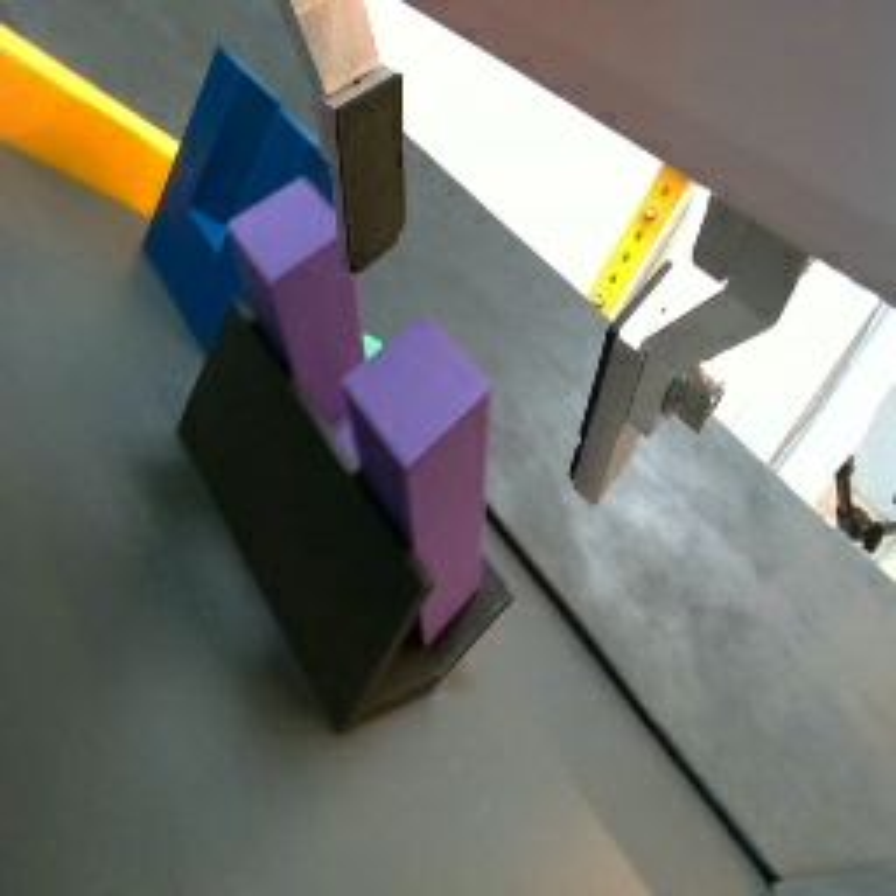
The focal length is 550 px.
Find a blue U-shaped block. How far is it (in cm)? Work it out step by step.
Pixel: (239, 148)
Opposite edges: (156, 267), (286, 111)
Apparent size = sqrt((286 - 156)^2 + (267 - 111)^2) = 203 px
Actual size ≈ 11.1 cm
Depth = focal length * actual size / apparent size = 550 * 11.1 / 203 = 30.1 cm
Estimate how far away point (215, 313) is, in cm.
28.6
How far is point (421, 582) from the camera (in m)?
0.160
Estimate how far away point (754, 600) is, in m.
0.376
